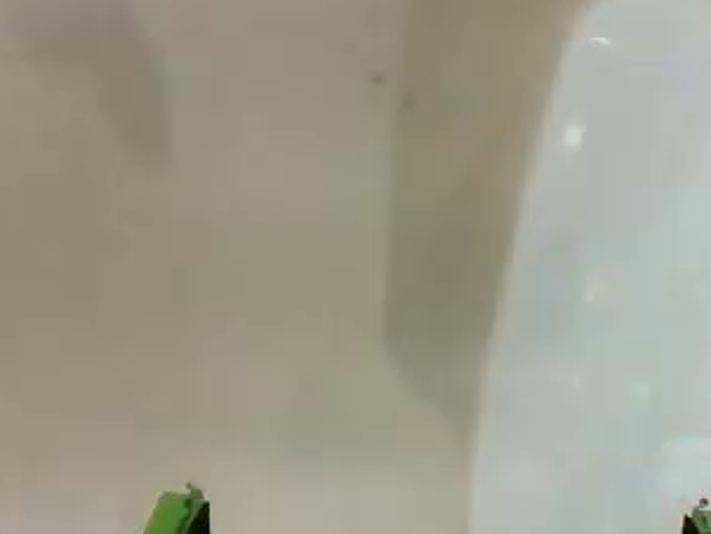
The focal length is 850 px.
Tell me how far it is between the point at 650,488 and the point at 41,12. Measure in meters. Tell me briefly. My estimate is 0.225 meters.
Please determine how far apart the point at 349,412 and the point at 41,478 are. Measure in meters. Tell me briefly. Roughly 0.091 meters.
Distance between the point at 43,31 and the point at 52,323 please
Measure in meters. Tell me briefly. Close to 0.073 meters.
